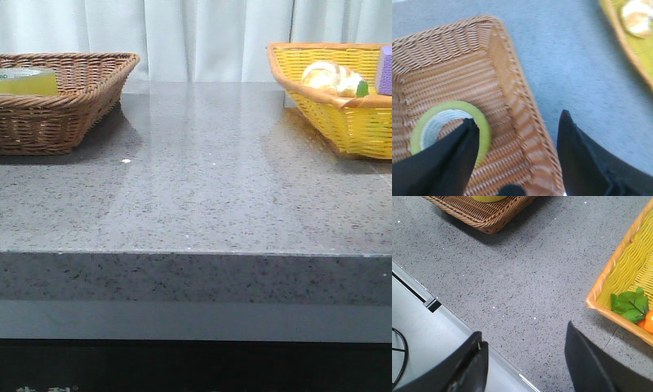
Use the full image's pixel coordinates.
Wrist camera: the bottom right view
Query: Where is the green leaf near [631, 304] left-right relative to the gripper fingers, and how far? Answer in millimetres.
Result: Around 145 mm right.
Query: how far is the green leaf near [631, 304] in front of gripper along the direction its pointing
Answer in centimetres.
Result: That'd be 15.3 cm.
